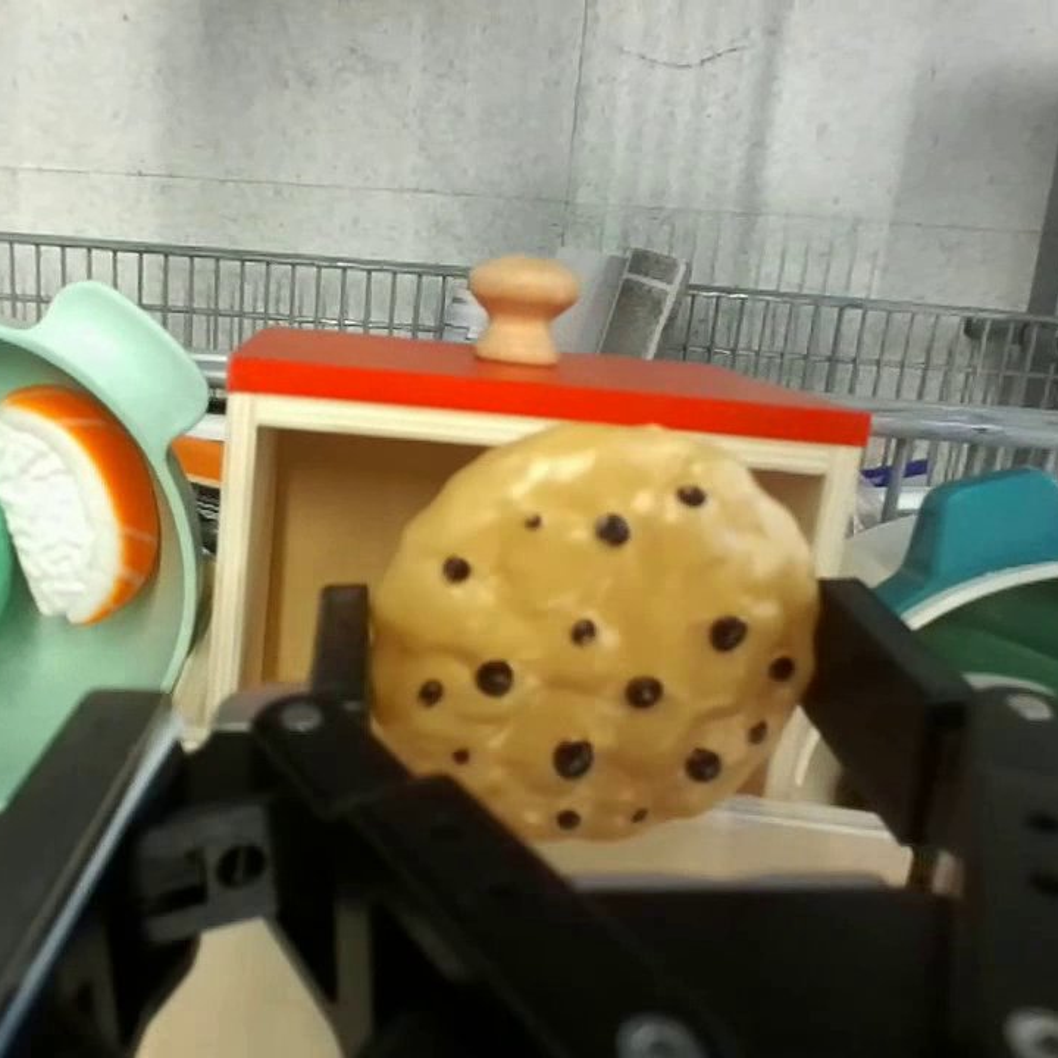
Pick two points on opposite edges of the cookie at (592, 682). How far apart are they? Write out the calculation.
Physical span ≈ 6.4 cm
Edge pixels: (588, 838), (599, 425)
Span in the image = sqrt((599 - 588)^2 + (838 - 425)^2) = 413 px
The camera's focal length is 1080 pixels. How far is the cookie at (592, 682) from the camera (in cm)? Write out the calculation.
Depth = focal length * physical span / span in the image = 1080 * 6.4 / 413 = 16.7 cm
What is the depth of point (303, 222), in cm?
94.4
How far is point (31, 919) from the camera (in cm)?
8.9
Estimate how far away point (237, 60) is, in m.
0.911
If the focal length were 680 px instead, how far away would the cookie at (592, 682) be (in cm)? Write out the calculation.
Depth = focal length * physical span / span in the image = 680 * 6.4 / 413 = 10.5 cm
